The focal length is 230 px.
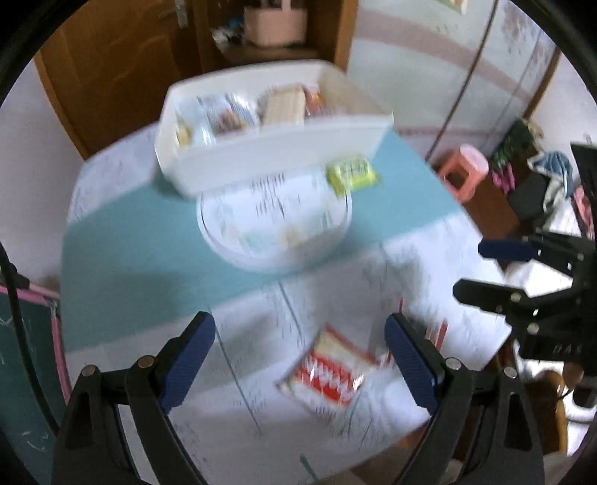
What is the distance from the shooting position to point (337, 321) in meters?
0.227

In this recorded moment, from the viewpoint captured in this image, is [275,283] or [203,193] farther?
[203,193]

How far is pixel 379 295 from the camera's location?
241 mm

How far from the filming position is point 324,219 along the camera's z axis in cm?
28.0

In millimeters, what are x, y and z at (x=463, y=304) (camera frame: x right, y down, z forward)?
(108, 33, 118)

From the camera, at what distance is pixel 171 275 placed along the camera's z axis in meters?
0.239

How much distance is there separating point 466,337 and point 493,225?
5.327 feet

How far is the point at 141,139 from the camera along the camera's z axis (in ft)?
1.162

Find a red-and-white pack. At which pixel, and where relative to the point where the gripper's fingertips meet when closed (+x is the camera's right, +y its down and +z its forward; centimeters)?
(330, 373), offset (3.4, 8.4, 7.4)

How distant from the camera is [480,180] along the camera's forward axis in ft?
3.243

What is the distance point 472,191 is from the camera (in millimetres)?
1095

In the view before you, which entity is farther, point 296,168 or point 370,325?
point 296,168

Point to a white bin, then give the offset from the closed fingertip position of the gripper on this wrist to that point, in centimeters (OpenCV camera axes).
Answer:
[276, 149], offset (-2.4, -15.9, 12.4)

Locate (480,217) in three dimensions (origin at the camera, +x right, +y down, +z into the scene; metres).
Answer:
(1.311, -0.253, 1.238)

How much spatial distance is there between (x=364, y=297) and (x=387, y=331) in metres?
0.136

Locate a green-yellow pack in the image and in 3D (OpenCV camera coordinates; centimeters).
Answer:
[353, 173], at (7.7, -11.0, 29.6)

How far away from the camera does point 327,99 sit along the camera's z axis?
0.395 meters

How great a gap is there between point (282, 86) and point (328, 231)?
33.6 cm

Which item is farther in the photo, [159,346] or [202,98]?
[202,98]

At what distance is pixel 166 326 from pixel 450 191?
5.026ft
